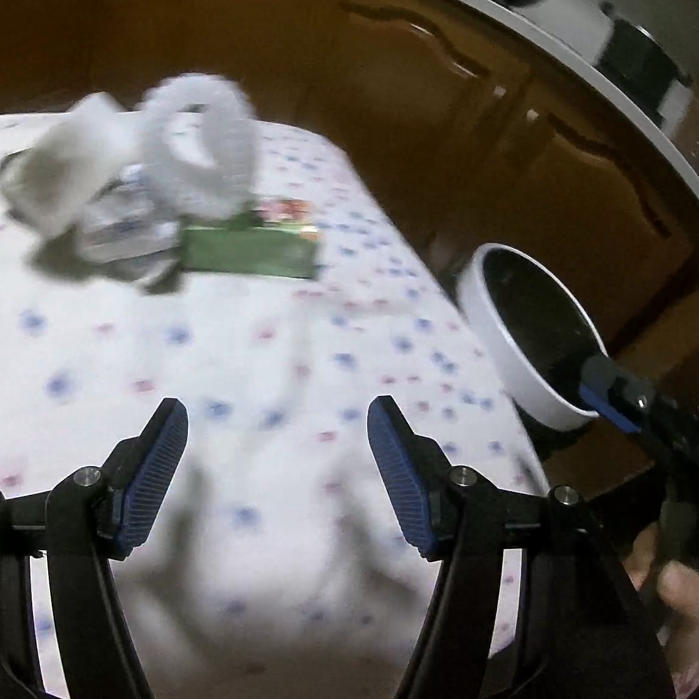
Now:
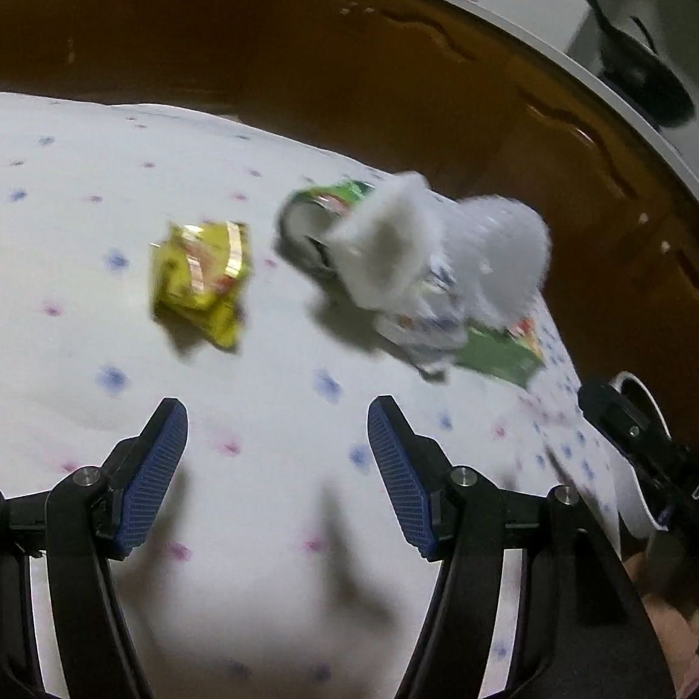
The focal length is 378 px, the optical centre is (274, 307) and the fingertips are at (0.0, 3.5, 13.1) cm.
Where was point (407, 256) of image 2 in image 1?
[76, 174]
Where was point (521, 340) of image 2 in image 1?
[284, 226]
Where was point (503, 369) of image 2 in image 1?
[269, 264]
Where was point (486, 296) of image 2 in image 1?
[193, 186]
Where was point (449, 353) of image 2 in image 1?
[164, 258]
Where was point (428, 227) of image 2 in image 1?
[113, 141]
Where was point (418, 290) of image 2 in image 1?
[92, 201]
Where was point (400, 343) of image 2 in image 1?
[105, 263]
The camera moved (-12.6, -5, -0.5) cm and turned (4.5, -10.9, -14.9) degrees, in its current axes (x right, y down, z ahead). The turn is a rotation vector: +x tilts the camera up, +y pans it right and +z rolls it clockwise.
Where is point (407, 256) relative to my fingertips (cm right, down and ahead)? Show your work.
Same point in image 1: (76, 174)
Lens distortion: too large to triangulate
Estimated depth: about 20.0 cm
Right of the camera: about 7.4 cm
Down from the camera: about -2.9 cm
From the fingertips = (right, down, depth) - fingertips = (7.4, -2.9, 20.0) - (0.0, 3.5, 13.1) = (7.4, -6.4, 6.9) cm
Would the fingertips close on that exact spot? no
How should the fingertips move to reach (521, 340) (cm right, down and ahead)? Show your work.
Same point in image 1: (284, 226)
Lens distortion: too large to triangulate
Estimated depth: about 24.0 cm
Right of the camera: about 18.7 cm
Down from the camera: about 2.5 cm
From the fingertips = (right, down, depth) - fingertips = (18.7, 2.5, 24.0) - (0.0, 3.5, 13.1) = (18.7, -1.0, 10.9) cm
Would the fingertips close on that exact spot? no
